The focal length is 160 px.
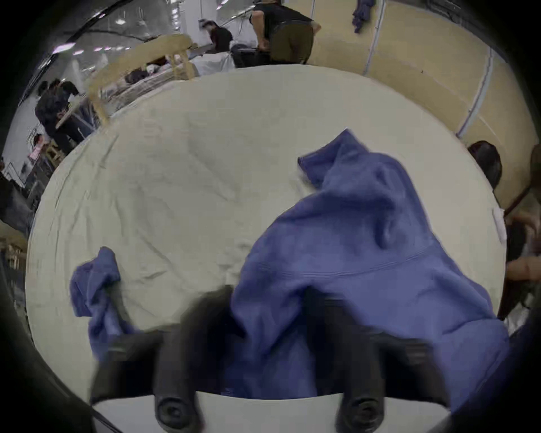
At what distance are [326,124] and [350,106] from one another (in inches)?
5.26

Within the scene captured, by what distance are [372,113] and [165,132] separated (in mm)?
406

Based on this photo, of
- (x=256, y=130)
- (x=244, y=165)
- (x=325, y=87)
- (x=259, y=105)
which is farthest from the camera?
(x=325, y=87)

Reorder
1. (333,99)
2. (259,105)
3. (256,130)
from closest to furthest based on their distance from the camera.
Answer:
1. (256,130)
2. (259,105)
3. (333,99)

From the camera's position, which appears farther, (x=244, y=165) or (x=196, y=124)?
(x=196, y=124)

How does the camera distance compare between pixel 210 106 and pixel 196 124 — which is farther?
pixel 210 106

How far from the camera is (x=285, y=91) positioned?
0.911 ft

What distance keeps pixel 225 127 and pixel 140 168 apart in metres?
0.132

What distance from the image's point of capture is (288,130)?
7.50 inches

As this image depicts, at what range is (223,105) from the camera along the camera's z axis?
0.787ft

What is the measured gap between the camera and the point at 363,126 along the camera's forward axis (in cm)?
21.4

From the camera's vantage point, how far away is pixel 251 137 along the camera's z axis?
7.20 inches

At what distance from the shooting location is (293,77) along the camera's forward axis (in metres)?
0.361

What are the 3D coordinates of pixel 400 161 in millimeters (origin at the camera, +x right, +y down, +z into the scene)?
(190, -81, 174)

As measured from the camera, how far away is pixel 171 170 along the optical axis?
161mm

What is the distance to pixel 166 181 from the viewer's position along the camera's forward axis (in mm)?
156

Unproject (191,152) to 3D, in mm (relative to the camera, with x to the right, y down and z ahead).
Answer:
(-99, -81, 173)

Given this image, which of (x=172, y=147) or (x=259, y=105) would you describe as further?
(x=259, y=105)

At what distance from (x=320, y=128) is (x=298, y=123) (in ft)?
0.104

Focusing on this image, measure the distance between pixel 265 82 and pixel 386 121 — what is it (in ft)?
1.005

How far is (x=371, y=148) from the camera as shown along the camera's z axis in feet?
0.597

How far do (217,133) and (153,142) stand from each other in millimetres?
114

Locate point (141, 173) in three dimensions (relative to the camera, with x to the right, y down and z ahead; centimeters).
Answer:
(-16.9, -5.7, 16.0)
